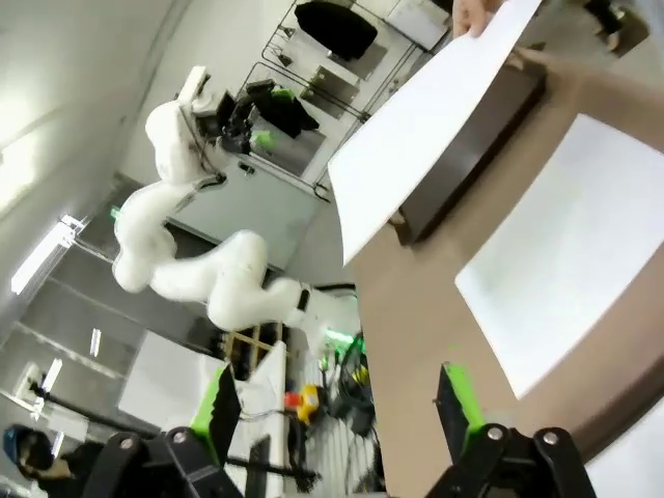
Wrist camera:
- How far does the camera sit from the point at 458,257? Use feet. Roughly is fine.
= 2
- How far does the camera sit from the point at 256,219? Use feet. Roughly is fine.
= 16
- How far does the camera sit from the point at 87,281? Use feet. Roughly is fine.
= 11
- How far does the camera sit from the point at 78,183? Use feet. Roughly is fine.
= 11
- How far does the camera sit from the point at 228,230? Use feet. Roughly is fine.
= 17
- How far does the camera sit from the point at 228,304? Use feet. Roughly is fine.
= 3
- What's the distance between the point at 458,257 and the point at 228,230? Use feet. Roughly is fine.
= 16
